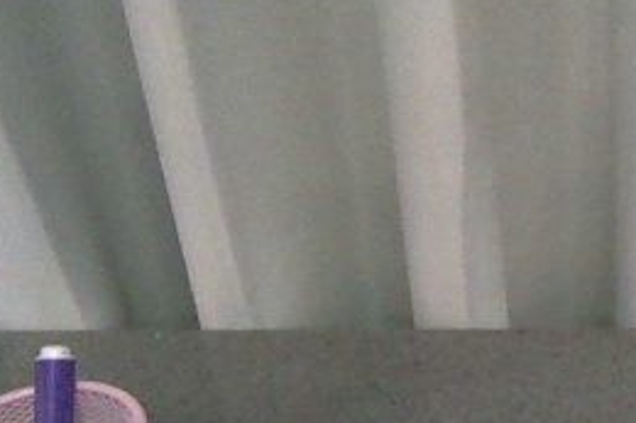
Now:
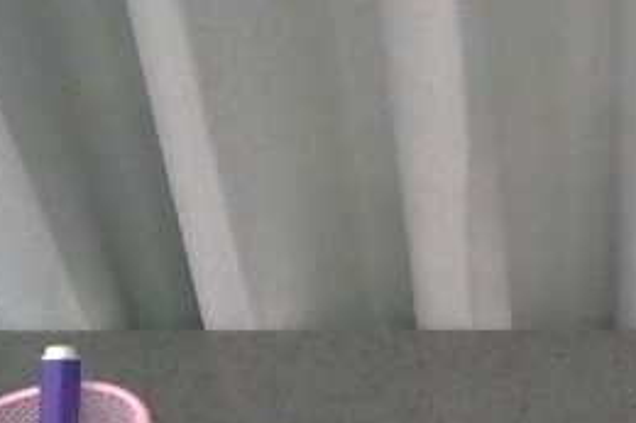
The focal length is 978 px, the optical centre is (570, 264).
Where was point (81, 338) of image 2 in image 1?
[78, 338]
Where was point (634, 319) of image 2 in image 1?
[631, 317]
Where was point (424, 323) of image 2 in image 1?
[421, 322]
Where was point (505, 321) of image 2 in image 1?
[501, 320]
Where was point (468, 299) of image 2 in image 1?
[465, 298]
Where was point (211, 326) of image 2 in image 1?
[208, 325]
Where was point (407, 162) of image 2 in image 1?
[403, 161]
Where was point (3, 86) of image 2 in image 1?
out of view
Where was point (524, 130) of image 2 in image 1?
[521, 129]
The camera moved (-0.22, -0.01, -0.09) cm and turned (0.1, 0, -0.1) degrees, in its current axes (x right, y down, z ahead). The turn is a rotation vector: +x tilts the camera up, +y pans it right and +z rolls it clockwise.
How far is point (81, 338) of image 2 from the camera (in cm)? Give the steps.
Match in image 1: (78, 338)
Lens distortion: small
With the camera's turn undone = (78, 338) rotated by (-0.1, 0, 0.1) degrees = (78, 339)
Parallax in x = 78 − 81 = -3 px, too small to triangulate
Estimated depth ≈ 64.2 cm
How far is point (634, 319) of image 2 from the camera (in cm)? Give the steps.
Match in image 1: (631, 317)
Lens distortion: small
With the camera's turn undone = (631, 317) rotated by (-0.1, 0, 0.1) degrees = (631, 319)
Parallax in x = 631 − 634 = -3 px, too small to triangulate
Estimated depth ≈ 66.2 cm
